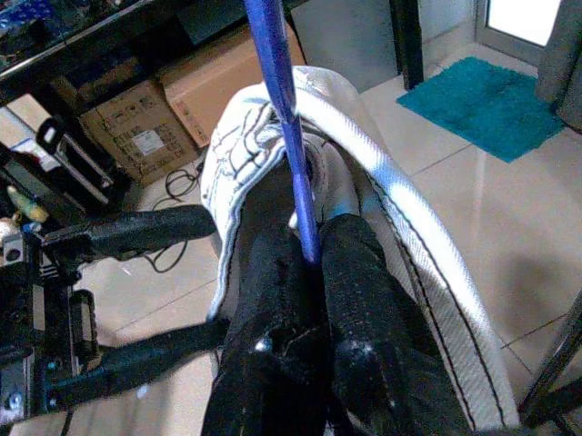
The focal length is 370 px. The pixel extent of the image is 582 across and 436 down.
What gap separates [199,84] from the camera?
1119mm

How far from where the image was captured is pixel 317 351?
0.205ft

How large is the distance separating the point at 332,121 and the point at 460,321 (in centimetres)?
6.3

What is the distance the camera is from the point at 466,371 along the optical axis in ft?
0.288

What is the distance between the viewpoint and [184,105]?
1.156 meters

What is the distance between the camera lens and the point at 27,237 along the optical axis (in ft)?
0.570

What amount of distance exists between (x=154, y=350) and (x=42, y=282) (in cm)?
6.8

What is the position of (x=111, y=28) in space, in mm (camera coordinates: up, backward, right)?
(425, -818, -414)

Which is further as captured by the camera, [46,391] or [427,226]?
[46,391]

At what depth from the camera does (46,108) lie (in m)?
1.175

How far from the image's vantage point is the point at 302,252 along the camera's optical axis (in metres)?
0.080

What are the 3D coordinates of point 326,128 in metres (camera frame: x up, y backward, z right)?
(0.026, -0.108, 0.010)

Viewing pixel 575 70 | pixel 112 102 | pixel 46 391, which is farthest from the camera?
pixel 112 102

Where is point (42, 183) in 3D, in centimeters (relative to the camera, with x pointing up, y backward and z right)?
(9.1, -104.6, -72.9)

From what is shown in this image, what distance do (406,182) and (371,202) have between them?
0.023 m

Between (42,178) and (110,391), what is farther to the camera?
(42,178)

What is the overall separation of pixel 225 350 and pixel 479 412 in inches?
2.61

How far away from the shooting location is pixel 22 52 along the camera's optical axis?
2.862 feet

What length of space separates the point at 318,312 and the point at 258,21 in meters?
0.054

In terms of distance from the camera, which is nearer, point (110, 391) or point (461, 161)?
point (110, 391)

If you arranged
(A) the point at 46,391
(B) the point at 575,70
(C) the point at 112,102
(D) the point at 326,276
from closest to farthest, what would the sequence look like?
(D) the point at 326,276 → (A) the point at 46,391 → (B) the point at 575,70 → (C) the point at 112,102

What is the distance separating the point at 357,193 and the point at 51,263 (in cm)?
15.9

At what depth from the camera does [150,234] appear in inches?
7.64
